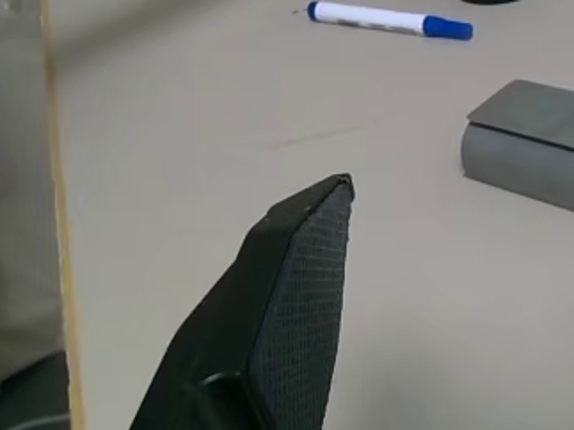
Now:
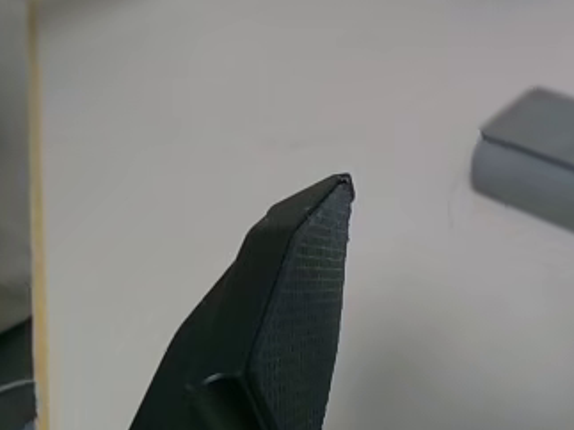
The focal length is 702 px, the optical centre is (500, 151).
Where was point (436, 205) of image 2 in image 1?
[431, 190]
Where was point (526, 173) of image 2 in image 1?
[511, 153]
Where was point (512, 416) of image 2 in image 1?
[505, 364]
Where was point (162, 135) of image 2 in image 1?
[176, 143]
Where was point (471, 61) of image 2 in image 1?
[461, 66]
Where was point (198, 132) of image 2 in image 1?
[209, 138]
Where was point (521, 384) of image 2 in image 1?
[512, 337]
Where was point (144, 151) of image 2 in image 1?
[160, 157]
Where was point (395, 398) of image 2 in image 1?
[397, 354]
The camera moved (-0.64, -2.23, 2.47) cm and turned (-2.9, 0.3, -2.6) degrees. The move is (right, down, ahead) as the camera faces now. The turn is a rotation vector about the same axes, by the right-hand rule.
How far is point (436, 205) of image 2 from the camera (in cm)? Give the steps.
Same point in image 1: (431, 190)
Lens distortion: small
Without the rotation = (431, 190) rotated by (2.9, -0.3, 2.6) degrees = (426, 151)
Parallax in y = 151 − 205 = -54 px
Pixels from centre = 151 − 151 = 0 px
Depth = (focal length × move down − pixels from centre × move ahead) / parallax = (702 × (-2.23) − 0 × 2.47) / (-54) = (-1565.46 − 0) / (-54) = -1565.46 / (-54) = 29.0 cm
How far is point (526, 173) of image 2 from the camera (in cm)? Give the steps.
Same point in image 1: (511, 153)
Lens distortion: small
Without the rotation = (511, 153) rotated by (2.9, -0.3, 2.6) degrees = (508, 118)
Parallax in y = 118 − 173 = -55 px
Pixels from centre = 118 − 151 = -33 px
Depth = (focal length × move down − pixels from centre × move ahead) / parallax = (702 × (-2.23) − (-33) × 2.47) / (-55) = (-1565.46 − (-81.51)) / (-55) = -1483.95 / (-55) = 27.0 cm
